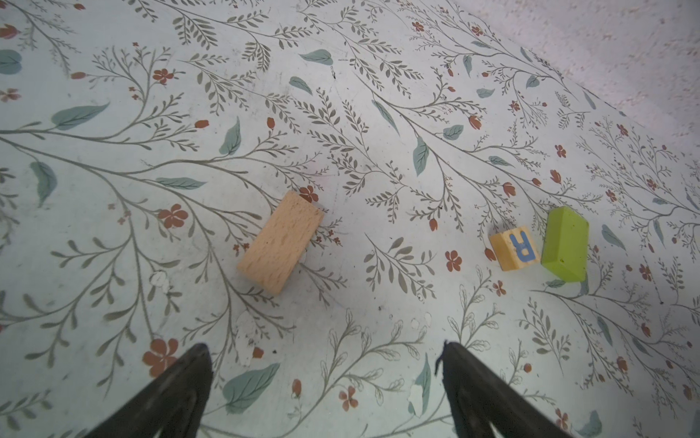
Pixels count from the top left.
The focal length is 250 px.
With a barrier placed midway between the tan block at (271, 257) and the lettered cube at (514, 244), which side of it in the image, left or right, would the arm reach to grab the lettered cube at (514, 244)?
Right.
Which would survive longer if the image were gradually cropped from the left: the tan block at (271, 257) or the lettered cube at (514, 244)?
The lettered cube.
